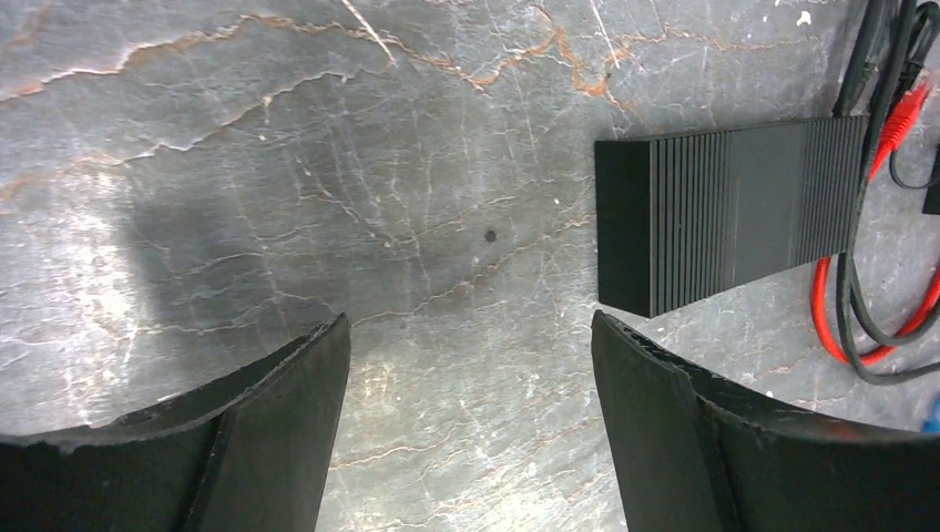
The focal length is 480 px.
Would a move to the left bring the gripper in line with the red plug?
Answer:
no
